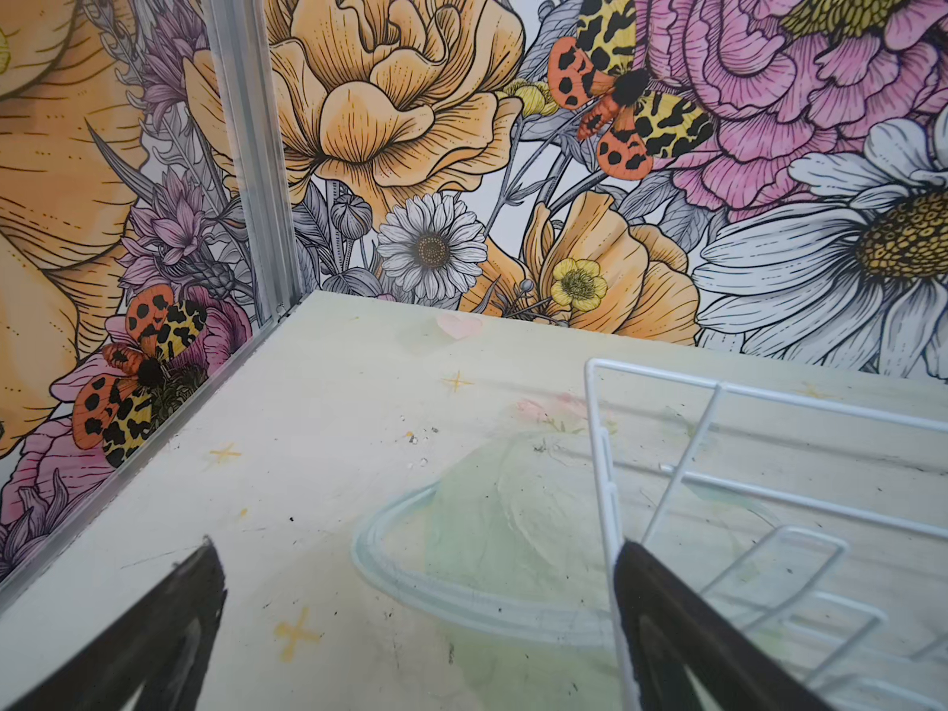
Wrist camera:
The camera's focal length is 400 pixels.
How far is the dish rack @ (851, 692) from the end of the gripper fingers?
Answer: 10.0 inches.
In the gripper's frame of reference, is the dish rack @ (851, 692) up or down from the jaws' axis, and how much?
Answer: Down: 5.5 inches.
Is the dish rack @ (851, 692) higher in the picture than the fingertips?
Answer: No.
